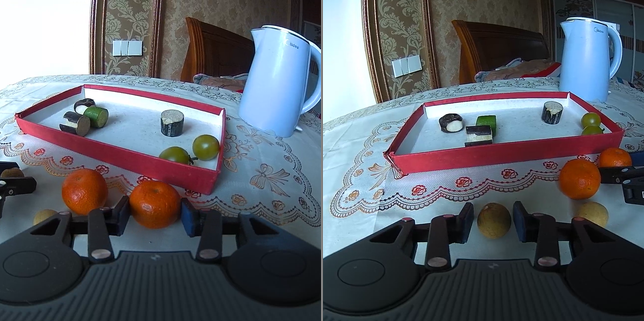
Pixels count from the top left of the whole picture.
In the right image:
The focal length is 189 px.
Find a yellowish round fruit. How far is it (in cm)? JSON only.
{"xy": [494, 220], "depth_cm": 13.7}
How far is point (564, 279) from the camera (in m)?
0.050
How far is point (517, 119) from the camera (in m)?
0.336
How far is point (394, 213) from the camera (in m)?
0.175
